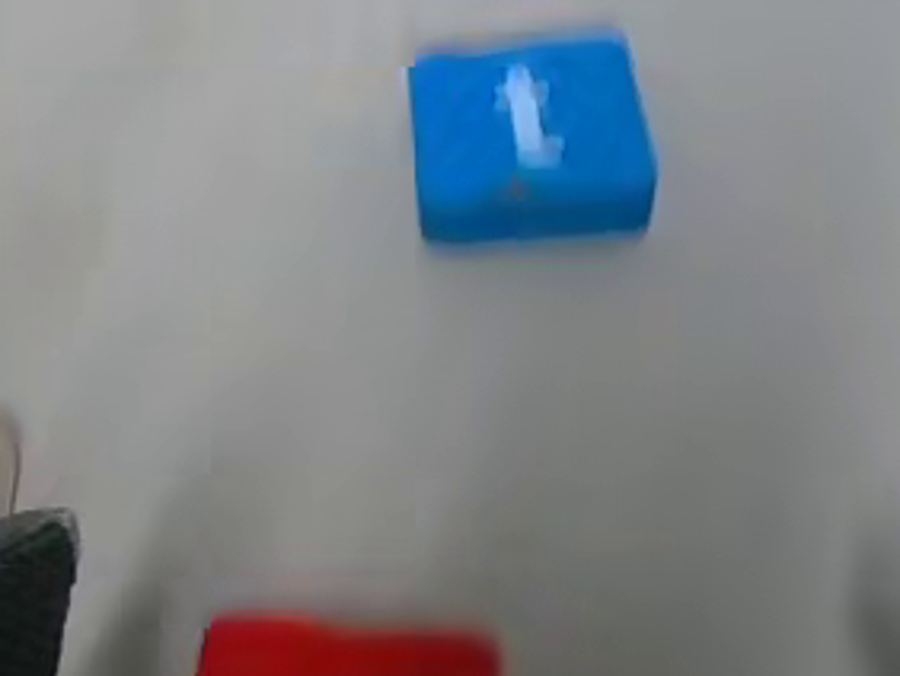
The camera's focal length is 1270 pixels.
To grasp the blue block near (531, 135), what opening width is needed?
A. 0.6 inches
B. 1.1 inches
B
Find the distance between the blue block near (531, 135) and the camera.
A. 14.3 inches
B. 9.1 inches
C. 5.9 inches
C
